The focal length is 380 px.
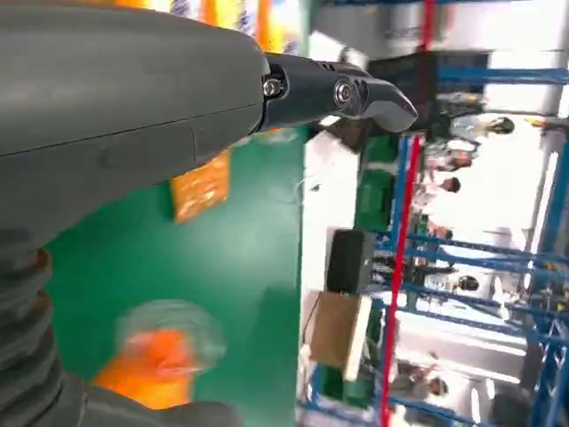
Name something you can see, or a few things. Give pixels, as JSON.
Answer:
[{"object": "bottle", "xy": [156, 355]}]

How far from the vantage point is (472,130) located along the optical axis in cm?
299.2

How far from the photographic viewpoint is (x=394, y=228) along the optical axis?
2.161 m

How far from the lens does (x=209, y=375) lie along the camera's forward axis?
1.913 ft

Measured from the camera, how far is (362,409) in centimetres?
255.7
